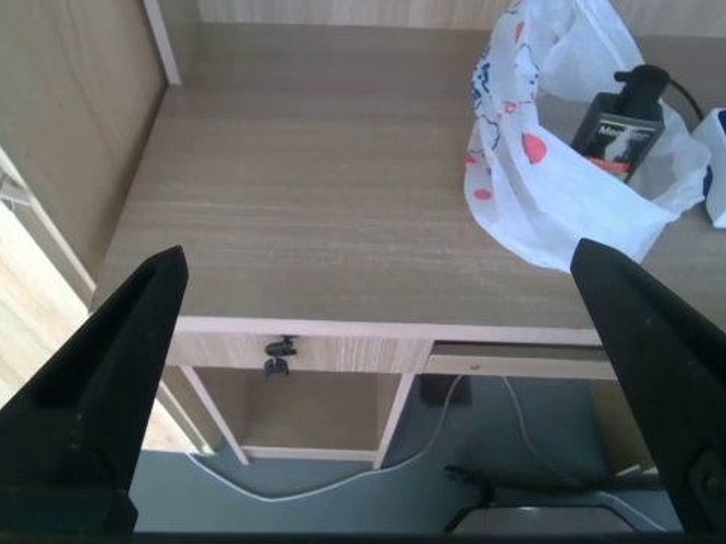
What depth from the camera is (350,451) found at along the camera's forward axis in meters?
0.947

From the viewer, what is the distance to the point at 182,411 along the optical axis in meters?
0.782

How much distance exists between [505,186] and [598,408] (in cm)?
85.7

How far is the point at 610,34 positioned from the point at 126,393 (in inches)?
24.59

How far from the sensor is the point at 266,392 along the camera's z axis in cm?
98.8

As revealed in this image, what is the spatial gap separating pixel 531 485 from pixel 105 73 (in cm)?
103.7

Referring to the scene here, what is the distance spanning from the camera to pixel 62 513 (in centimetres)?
6.2

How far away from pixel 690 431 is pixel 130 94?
0.560m

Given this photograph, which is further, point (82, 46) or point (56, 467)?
point (82, 46)

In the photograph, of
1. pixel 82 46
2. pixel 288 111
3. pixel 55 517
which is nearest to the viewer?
pixel 55 517

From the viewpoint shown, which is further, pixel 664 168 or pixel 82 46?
pixel 664 168

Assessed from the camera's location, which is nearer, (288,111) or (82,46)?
(82,46)

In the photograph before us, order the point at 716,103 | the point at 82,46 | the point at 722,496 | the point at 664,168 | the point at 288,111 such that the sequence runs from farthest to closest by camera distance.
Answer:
the point at 716,103 → the point at 288,111 → the point at 664,168 → the point at 82,46 → the point at 722,496

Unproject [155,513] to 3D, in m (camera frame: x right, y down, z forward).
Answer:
(-0.414, 0.478, 0.954)

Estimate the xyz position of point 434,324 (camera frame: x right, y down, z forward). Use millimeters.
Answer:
(59, 45, 431)

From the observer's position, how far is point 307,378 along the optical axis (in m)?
1.015

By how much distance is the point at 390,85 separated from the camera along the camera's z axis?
0.622 m

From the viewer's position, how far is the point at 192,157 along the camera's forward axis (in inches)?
20.65

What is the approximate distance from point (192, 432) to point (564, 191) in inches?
28.97

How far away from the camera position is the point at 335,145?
55.0cm

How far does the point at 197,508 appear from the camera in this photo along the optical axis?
96.3 centimetres

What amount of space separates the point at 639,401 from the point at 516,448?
106.9cm

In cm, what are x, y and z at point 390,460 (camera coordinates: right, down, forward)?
(5.5, 39.3, 104.3)
